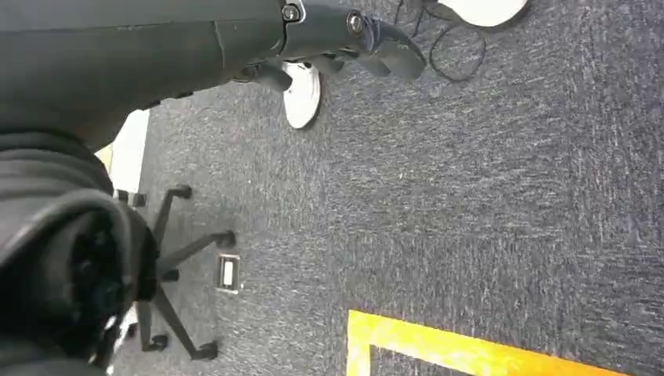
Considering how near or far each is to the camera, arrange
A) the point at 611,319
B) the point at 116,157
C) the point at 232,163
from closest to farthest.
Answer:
1. the point at 611,319
2. the point at 232,163
3. the point at 116,157

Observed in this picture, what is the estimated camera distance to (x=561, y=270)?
1.537ft

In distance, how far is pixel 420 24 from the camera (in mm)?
673

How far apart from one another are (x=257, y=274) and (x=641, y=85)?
85.3cm

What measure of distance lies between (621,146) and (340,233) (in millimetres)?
496

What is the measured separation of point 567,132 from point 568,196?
3.69 inches

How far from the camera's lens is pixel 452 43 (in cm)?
62.4

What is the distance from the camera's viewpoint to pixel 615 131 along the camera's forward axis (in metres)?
0.451

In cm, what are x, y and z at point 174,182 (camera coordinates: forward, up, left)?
(128.6, 2.9, 62.9)

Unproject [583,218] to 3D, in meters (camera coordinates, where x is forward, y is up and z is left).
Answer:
(0.460, -0.041, -0.341)

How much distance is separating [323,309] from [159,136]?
3.695 ft

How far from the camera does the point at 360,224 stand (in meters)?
0.701

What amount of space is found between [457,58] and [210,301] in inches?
37.32

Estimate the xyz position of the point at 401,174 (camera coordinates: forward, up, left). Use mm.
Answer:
(655, 30, -124)

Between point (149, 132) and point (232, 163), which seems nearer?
point (232, 163)

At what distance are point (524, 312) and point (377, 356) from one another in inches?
11.07

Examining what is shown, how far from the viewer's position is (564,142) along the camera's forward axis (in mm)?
487

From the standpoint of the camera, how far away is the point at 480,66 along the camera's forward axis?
585 millimetres

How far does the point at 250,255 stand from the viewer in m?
0.925

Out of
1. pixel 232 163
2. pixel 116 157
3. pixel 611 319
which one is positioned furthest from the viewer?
pixel 116 157

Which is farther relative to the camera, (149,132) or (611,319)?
(149,132)

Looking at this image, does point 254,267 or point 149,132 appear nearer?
point 254,267

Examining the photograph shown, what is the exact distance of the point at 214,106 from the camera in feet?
3.794
